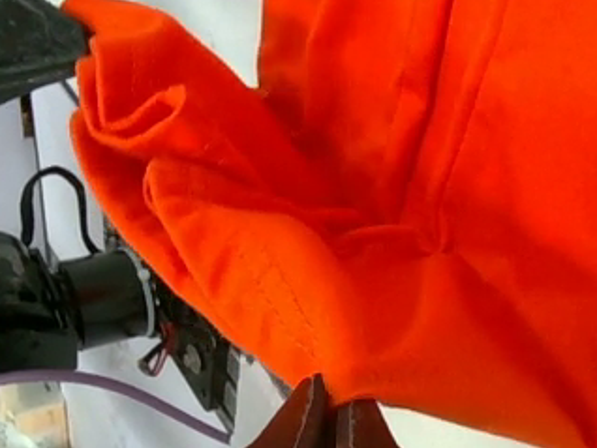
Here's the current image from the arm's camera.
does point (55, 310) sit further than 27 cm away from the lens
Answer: Yes
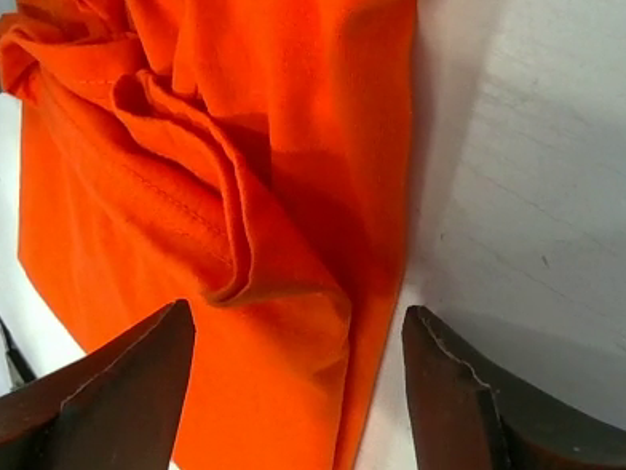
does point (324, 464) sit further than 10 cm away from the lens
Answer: Yes
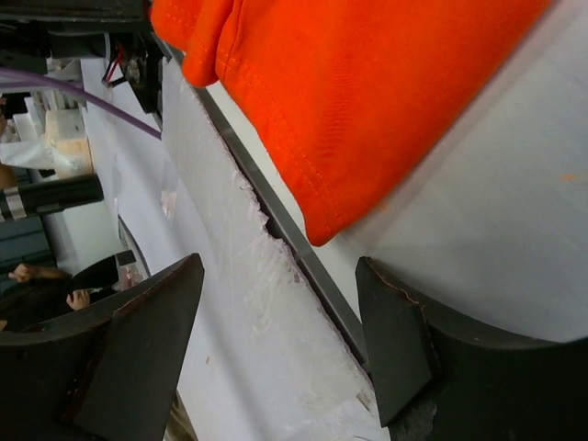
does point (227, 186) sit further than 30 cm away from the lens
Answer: No
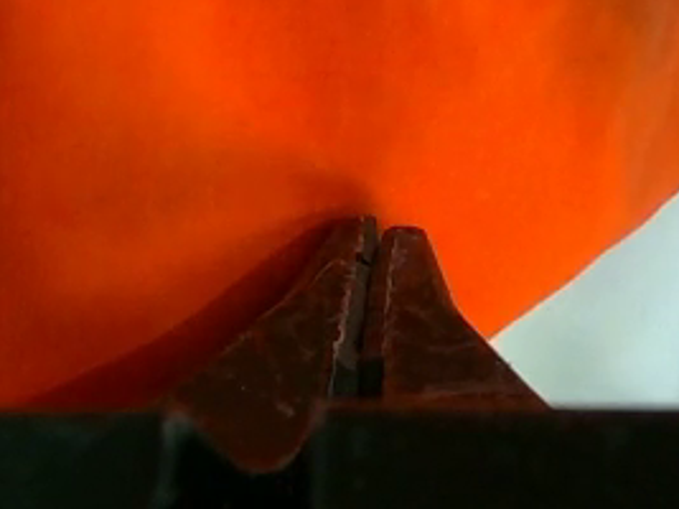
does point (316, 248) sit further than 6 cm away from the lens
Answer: Yes
